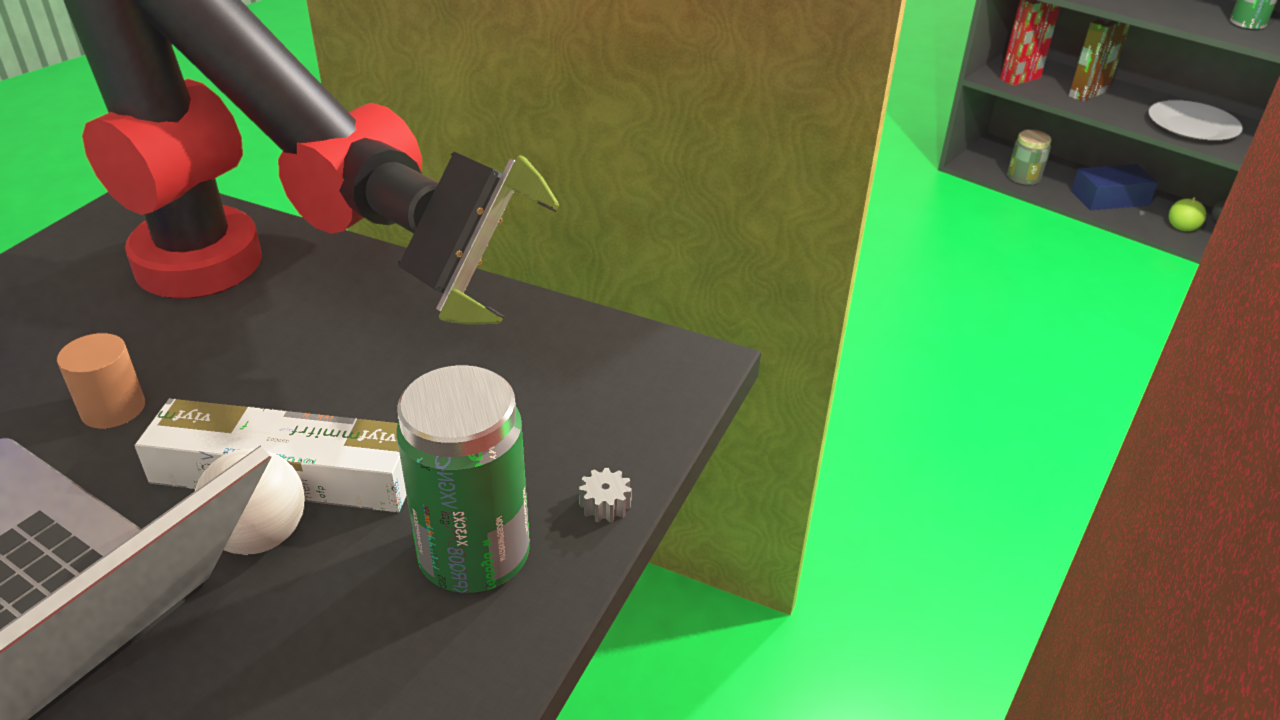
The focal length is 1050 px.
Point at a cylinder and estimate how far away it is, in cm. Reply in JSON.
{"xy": [101, 380], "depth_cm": 74.1}
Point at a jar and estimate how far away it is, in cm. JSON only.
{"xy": [464, 477], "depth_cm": 58.7}
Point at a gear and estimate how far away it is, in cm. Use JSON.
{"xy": [605, 495], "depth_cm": 70.1}
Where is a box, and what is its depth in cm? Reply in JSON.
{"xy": [301, 440], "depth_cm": 70.6}
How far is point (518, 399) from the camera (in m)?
0.80
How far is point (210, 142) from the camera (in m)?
0.85
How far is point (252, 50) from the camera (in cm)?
80.5
